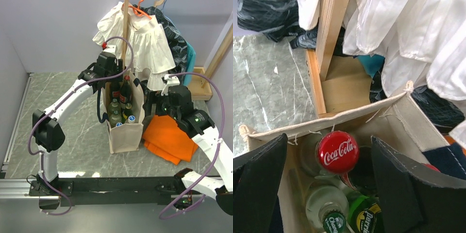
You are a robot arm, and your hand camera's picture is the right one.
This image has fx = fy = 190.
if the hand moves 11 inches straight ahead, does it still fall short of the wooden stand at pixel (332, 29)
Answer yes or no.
no

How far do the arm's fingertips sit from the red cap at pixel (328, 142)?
31 millimetres

